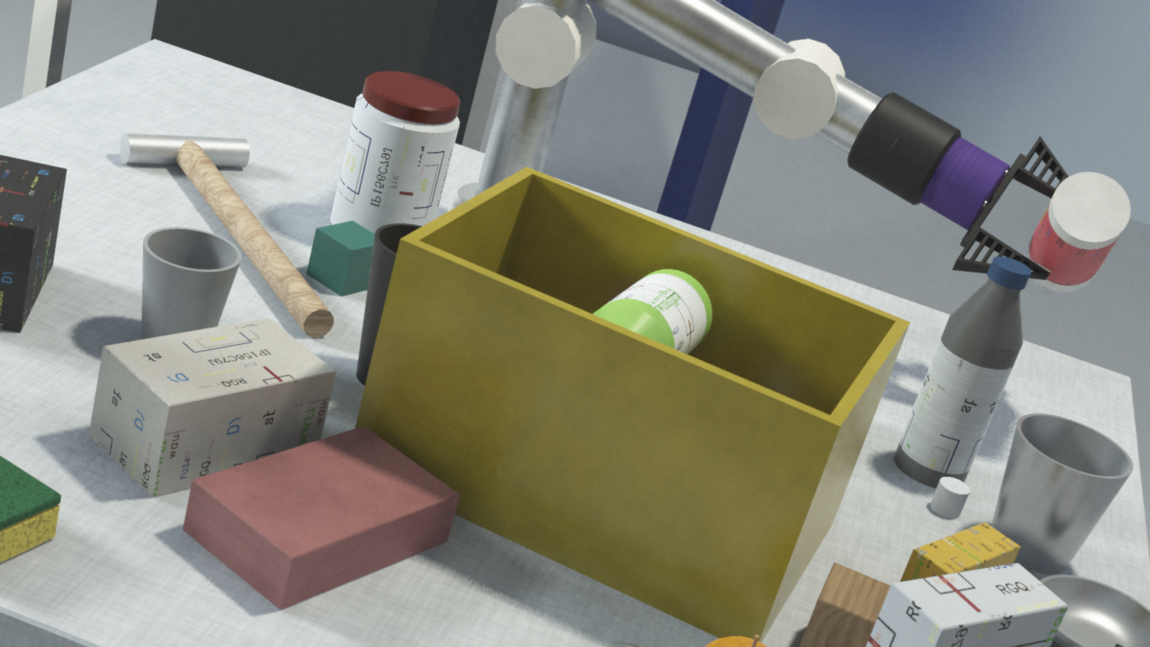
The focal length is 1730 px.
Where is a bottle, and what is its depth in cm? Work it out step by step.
Pixel: (1078, 231)
Opposite edges: (1042, 217), (1108, 253)
Apparent span = sqrt((1108 - 1042)^2 + (253 - 217)^2) = 75 px
Real span ≈ 6.0 cm
Distance from the camera = focal length * real span / apparent span = 1730 * 6.0 / 75 = 138.4 cm
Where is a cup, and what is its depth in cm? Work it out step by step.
Pixel: (183, 287)
Opposite edges: (142, 282), (231, 284)
Apparent span = sqrt((231 - 142)^2 + (284 - 282)^2) = 89 px
Real span ≈ 6.2 cm
Distance from the camera = focal length * real span / apparent span = 1730 * 6.2 / 89 = 120.5 cm
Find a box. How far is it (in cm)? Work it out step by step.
Pixel: (207, 401)
Opposite edges: (90, 427), (332, 386)
Apparent span = sqrt((332 - 90)^2 + (427 - 386)^2) = 245 px
Real span ≈ 15.5 cm
Distance from the camera = focal length * real span / apparent span = 1730 * 15.5 / 245 = 109.4 cm
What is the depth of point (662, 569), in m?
1.096
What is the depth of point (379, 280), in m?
1.226
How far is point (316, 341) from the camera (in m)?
1.309
